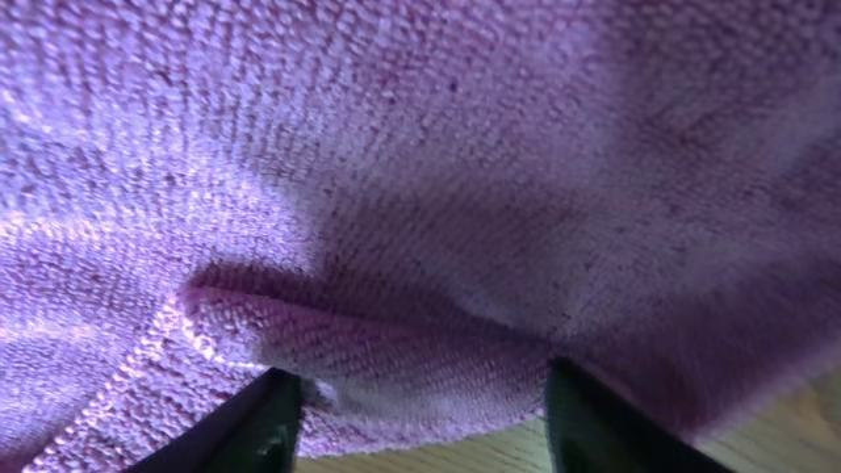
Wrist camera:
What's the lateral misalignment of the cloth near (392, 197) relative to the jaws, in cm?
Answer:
Left by 0.4cm.
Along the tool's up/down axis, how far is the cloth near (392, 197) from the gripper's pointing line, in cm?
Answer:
Up by 4.7cm.
